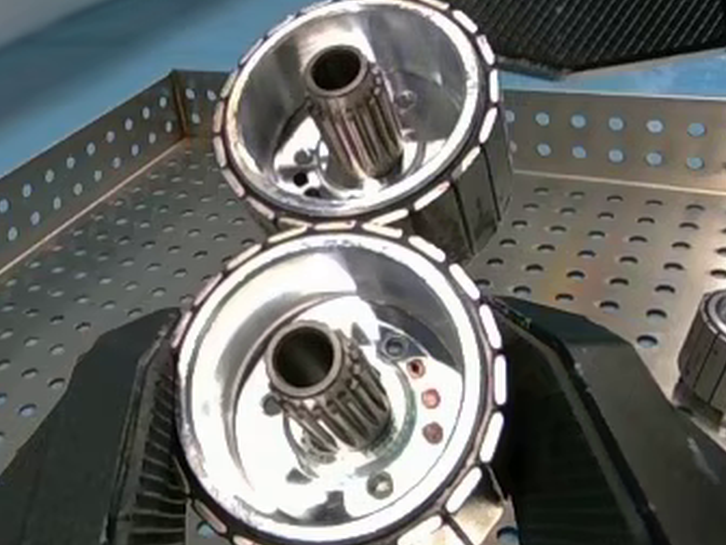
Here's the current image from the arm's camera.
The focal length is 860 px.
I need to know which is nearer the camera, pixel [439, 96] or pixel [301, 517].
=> Pixel [301, 517]
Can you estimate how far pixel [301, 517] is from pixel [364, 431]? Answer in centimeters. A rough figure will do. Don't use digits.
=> One centimetre
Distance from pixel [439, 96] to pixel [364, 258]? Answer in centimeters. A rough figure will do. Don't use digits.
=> Three centimetres
